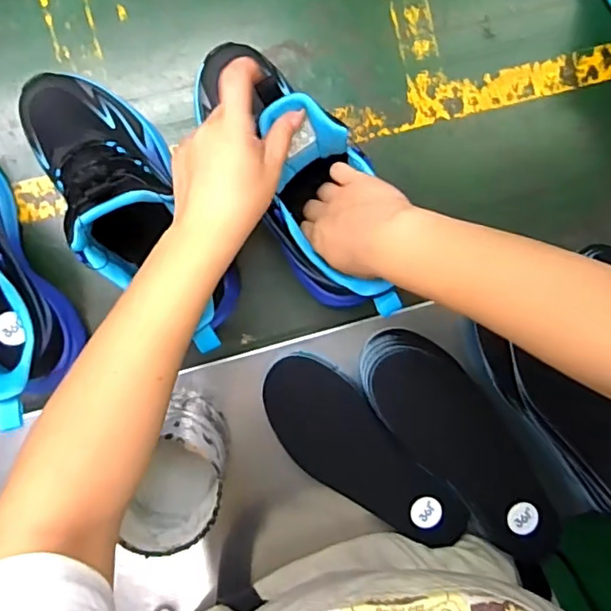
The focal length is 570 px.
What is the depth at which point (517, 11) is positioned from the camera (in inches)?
20.75

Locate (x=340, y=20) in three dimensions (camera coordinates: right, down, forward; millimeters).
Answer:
(32, -261, 506)

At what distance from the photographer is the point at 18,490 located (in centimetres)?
28.2

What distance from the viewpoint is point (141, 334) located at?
320 mm

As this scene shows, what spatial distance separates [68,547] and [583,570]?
0.504m

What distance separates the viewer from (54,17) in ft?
1.553

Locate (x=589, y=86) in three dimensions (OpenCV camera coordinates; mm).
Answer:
(273, -211, 539)

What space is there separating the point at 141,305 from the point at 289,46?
30.1cm

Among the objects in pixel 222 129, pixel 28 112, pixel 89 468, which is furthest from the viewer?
pixel 28 112

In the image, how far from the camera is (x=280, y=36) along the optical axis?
497 mm

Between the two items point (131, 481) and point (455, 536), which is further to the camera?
point (455, 536)

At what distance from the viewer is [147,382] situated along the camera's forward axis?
316 millimetres

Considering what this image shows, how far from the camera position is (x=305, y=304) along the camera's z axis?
533 millimetres

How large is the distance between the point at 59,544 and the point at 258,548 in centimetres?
31.1

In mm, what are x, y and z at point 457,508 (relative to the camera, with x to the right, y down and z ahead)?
(132, 175, 504)

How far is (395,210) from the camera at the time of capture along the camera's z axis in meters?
0.359

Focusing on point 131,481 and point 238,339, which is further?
point 238,339

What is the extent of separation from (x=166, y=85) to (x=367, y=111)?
0.600 feet

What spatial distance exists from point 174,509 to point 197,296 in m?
0.176

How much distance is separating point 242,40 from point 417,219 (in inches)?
10.44

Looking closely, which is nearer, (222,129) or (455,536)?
(222,129)

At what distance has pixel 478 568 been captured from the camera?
1.533 feet

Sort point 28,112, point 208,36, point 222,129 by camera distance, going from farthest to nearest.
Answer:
point 208,36
point 28,112
point 222,129
